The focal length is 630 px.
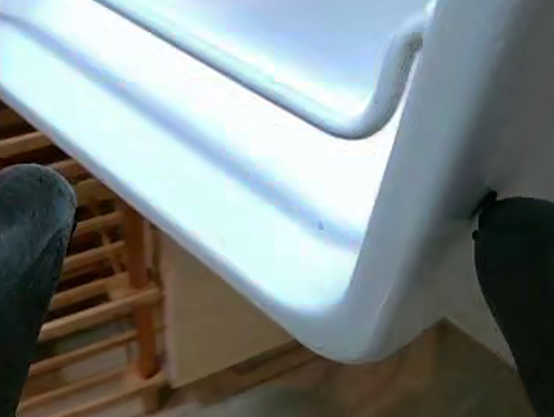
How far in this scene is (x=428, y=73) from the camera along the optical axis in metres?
0.084

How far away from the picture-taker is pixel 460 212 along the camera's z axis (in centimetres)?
10.1

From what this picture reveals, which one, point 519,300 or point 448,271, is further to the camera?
point 448,271

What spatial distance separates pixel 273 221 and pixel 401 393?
816mm

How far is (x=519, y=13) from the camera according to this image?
7.3cm

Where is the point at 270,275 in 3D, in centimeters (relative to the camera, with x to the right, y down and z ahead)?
(-0.2, 1.5, 14.2)

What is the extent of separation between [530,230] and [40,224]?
66mm

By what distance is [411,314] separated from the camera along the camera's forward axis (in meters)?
0.118

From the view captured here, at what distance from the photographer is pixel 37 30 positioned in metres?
0.220

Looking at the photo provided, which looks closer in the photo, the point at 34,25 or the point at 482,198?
the point at 482,198

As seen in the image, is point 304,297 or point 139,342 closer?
point 304,297

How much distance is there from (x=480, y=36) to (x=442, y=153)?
19 millimetres

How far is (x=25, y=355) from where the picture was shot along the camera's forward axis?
8.4 cm

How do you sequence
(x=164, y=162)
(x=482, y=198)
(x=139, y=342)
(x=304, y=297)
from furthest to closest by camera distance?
(x=139, y=342) > (x=164, y=162) > (x=304, y=297) > (x=482, y=198)

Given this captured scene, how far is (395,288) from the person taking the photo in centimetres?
11.1

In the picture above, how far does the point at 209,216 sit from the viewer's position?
156 mm

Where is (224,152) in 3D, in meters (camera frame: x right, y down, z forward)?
(-0.015, -0.016, 0.172)

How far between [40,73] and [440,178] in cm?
15.7

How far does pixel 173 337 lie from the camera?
745mm

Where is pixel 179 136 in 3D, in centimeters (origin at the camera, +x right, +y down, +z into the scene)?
(-2.8, -2.1, 17.8)

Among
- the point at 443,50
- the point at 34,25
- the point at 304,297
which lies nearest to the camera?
the point at 443,50

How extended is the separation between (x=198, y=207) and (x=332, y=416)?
789 mm
